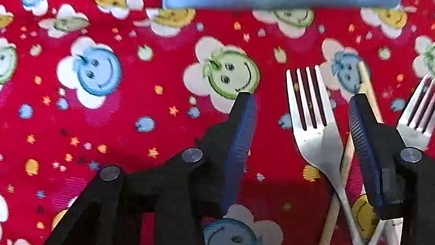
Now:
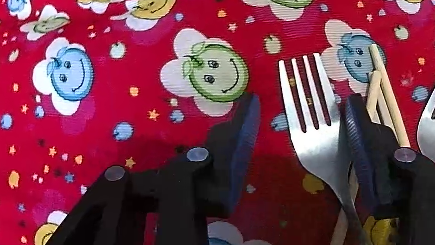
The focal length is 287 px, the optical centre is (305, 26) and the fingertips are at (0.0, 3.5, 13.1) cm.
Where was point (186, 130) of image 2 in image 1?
[202, 124]
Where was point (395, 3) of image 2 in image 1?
[380, 28]
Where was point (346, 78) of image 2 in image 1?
[338, 88]
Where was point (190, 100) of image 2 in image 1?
[207, 98]
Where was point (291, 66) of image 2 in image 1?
[296, 74]
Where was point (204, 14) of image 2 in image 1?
[222, 26]
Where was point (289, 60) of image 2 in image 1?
[294, 70]
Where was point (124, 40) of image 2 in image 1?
[150, 44]
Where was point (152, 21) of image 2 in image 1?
[175, 29]
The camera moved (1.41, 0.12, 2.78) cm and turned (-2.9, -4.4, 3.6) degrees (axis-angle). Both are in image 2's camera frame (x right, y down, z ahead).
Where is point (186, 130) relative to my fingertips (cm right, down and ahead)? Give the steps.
Same point in image 1: (202, 124)
Lens distortion: too large to triangulate
Depth ~ 10.6 cm
Right of the camera ~ -4.9 cm
Down from the camera ~ 4.3 cm
Offset = (right, down, depth) - fingertips = (-4.9, 4.3, 10.6) - (0.0, 3.5, 13.1) = (-4.9, 0.8, -2.5) cm
Between the fingers? maybe
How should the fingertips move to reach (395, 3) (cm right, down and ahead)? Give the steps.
Same point in image 1: (380, 28)
Lens distortion: too large to triangulate
Depth ~ 16.2 cm
Right of the camera ~ 5.3 cm
Down from the camera ~ -1.3 cm
Offset = (right, down, depth) - fingertips = (5.3, -1.3, 16.2) - (0.0, 3.5, 13.1) = (5.3, -4.8, 3.1) cm
Between the fingers? no
